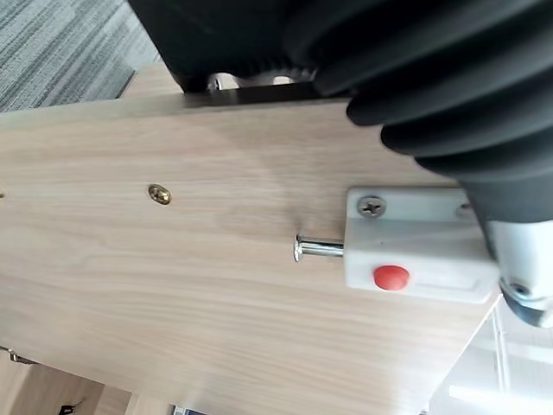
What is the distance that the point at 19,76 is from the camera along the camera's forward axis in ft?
2.001

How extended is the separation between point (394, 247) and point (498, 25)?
4.7 cm

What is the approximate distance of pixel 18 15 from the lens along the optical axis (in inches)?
23.30

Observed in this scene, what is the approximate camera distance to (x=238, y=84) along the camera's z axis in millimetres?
72

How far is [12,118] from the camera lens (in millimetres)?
100

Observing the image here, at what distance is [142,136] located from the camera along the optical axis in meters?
0.082

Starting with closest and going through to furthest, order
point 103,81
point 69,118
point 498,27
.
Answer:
point 498,27
point 69,118
point 103,81

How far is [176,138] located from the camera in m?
0.079

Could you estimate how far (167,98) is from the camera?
0.082 meters

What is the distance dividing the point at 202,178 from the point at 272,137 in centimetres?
2.9

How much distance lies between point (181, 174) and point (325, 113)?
0.164 feet

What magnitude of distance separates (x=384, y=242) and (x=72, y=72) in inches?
37.84

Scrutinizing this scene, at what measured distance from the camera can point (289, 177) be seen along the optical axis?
8.0 centimetres

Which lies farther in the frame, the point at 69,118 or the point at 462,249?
the point at 69,118

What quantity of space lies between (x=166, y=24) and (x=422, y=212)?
7.9 cm

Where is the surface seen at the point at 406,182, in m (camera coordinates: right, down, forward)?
(0.032, -0.010, 0.071)

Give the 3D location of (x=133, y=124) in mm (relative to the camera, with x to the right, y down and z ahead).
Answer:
(-44, -29, 80)

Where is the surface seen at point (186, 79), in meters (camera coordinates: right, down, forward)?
(-0.028, -0.041, 0.077)

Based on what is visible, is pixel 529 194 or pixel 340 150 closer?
pixel 529 194

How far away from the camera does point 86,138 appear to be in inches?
3.42

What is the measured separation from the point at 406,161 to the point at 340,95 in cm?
2.3

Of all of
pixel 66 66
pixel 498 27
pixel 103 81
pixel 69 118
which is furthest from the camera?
pixel 103 81

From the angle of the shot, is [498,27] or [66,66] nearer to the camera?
[498,27]
